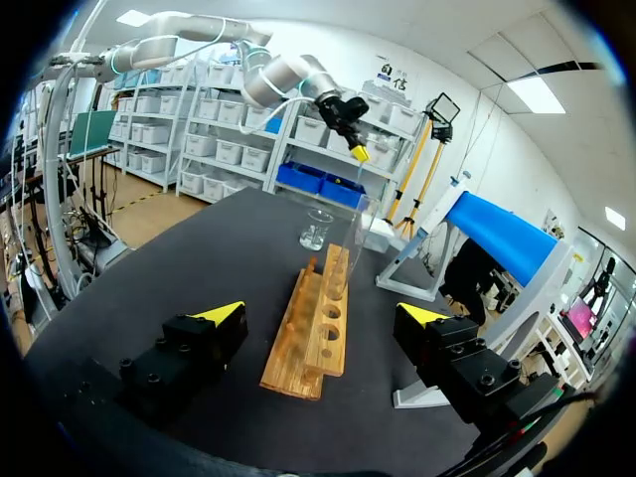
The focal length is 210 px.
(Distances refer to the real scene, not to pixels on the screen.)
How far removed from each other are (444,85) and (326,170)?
6.269 feet

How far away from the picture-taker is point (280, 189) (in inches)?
87.77

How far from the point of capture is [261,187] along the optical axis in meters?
2.16

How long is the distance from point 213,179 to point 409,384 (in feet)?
7.61

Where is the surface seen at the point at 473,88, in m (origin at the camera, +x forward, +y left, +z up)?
(1.698, -1.980, 1.886)

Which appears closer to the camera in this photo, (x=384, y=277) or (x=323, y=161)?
(x=384, y=277)

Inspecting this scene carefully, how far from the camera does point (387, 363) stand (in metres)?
0.26

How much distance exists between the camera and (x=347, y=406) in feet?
0.60

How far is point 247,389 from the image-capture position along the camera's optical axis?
0.565ft

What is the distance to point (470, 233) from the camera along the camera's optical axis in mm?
266

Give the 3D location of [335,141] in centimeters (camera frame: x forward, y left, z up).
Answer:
(176.0, -11.8, 82.1)

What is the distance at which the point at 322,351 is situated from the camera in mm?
166

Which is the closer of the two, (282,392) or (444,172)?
(282,392)

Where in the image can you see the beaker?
(319, 231)

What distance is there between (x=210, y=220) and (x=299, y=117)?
5.234 ft

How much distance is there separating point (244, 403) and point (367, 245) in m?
0.53

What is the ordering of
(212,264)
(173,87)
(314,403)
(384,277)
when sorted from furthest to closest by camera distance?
(173,87), (384,277), (212,264), (314,403)

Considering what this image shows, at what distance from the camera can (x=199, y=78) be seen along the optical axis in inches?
64.17
